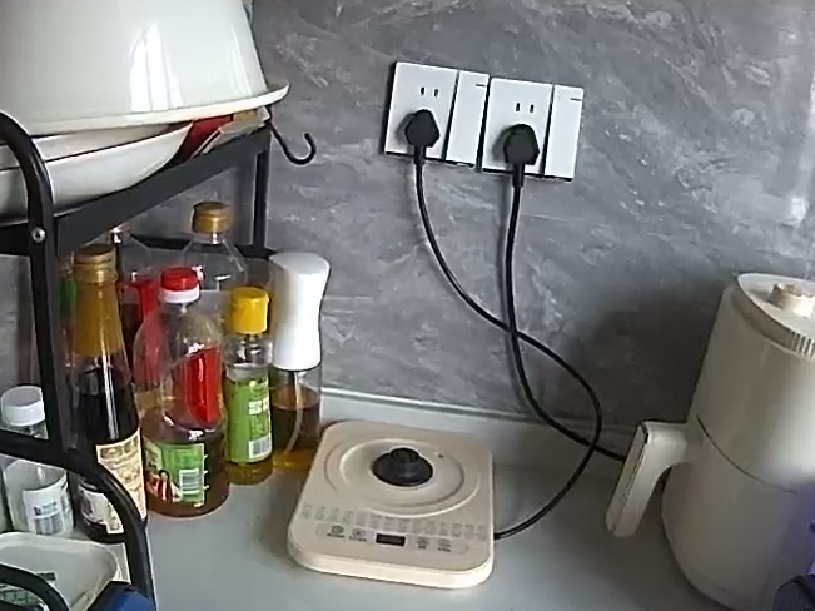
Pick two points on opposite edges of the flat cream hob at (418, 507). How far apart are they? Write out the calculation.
True span ≈ 17.2 cm
Edge pixels: (301, 491), (493, 518)
Apparent span = √((493 - 301)² + (518 - 491)²) = 194 px
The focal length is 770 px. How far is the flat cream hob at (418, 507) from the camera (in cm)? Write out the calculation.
Depth = focal length × true span / apparent span = 770 × 17.2 / 194 = 68.3 cm
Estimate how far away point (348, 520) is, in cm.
64.5
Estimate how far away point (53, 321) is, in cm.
33.6
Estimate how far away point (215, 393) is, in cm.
62.8
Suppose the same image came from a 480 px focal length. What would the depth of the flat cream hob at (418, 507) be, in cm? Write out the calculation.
Depth = focal length × true span / apparent span = 480 × 17.2 / 194 = 42.6 cm
